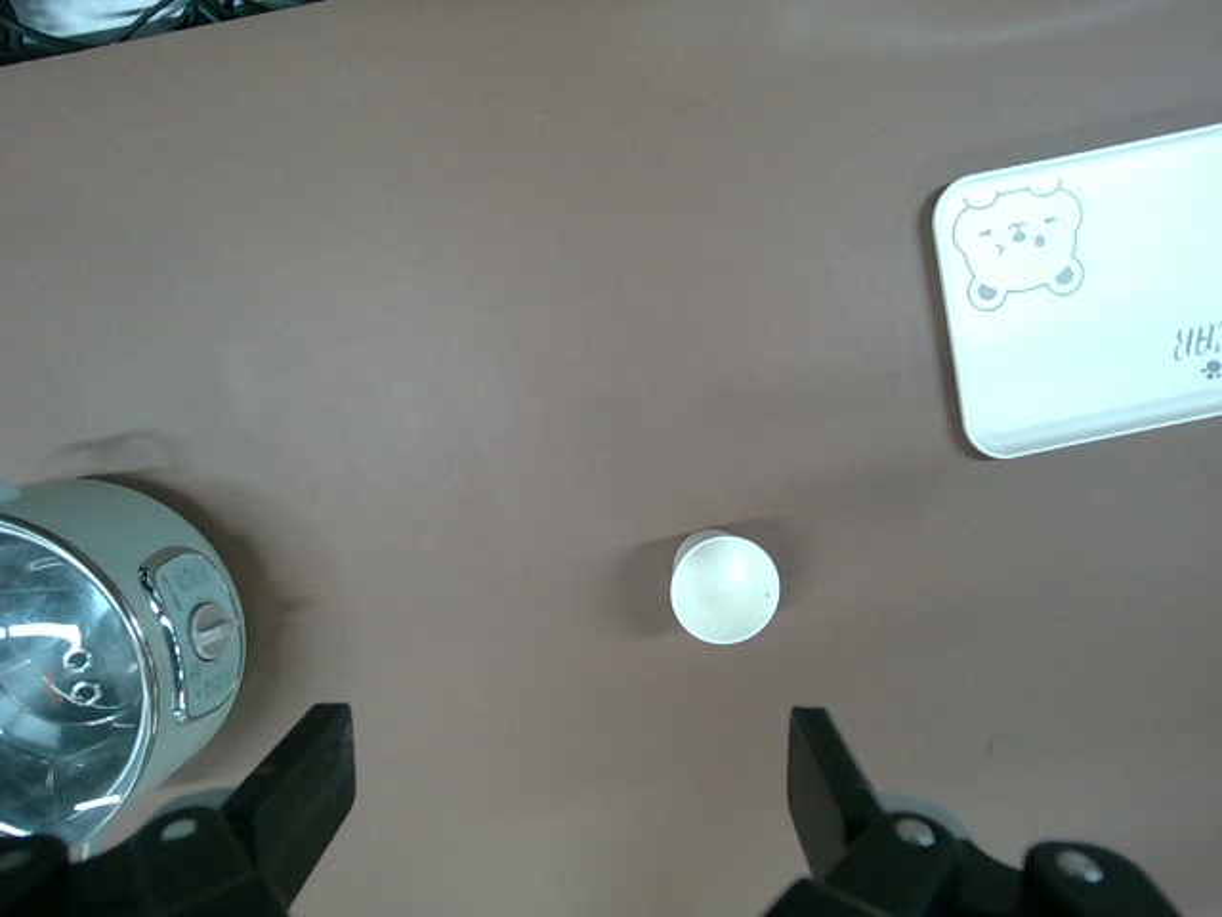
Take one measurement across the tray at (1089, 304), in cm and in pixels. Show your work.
True span ~ 22.4 cm
Opposite edges: (1068, 156), (1123, 435)
Apparent span = sqrt((1123 - 1068)**2 + (435 - 156)**2) = 284 px
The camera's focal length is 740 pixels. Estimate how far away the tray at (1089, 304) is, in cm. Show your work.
Distance from the camera = focal length * true span / apparent span = 740 * 22.4 / 284 = 58.4 cm
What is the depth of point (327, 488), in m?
0.59
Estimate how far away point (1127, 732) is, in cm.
62.0
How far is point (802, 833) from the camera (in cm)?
13.6
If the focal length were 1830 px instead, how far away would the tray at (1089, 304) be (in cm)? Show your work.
Distance from the camera = focal length * true span / apparent span = 1830 * 22.4 / 284 = 144.3 cm
